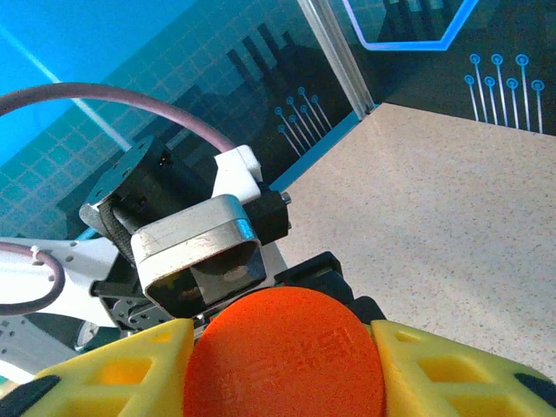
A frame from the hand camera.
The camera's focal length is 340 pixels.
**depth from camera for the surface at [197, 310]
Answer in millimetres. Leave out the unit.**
136

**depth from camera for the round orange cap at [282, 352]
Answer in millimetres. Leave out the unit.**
77

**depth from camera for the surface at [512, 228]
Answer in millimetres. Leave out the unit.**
450

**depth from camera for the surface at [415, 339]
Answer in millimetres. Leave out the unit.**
78

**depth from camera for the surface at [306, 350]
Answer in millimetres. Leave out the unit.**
77

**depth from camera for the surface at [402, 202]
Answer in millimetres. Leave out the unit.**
585

